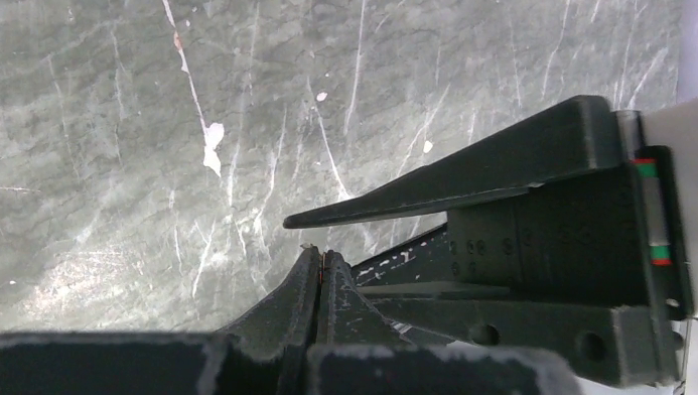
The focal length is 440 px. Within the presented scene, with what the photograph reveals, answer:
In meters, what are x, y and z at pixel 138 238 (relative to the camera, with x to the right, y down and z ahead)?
(-0.127, 0.025, 0.260)

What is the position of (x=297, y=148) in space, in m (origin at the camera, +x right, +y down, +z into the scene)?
(-0.036, -0.034, 0.304)

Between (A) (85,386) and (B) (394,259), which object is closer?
(A) (85,386)

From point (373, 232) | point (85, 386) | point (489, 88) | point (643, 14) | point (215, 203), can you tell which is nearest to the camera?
point (85, 386)

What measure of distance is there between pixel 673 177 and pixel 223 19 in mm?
241

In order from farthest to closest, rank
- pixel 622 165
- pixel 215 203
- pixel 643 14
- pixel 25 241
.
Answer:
pixel 643 14
pixel 215 203
pixel 25 241
pixel 622 165

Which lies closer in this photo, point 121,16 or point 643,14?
point 121,16

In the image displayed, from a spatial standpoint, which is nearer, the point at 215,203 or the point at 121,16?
the point at 121,16

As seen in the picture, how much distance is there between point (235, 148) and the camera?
0.28 meters

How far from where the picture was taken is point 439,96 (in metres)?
0.36

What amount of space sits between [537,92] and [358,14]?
212mm

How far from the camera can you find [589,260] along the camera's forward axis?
13.0 cm

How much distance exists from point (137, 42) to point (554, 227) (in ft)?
0.76

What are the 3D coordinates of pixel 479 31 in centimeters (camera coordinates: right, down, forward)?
(11.1, -14.0, 37.2)

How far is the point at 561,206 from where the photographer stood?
0.457ft

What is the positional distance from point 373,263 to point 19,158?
24.6 cm

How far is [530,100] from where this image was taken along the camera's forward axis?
0.42 metres

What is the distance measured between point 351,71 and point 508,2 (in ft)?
0.57

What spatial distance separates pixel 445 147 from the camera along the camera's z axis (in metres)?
0.38

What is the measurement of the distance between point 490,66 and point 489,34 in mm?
26

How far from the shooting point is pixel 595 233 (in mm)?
128

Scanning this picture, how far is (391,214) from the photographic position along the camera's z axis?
0.528ft

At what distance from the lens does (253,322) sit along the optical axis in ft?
0.28
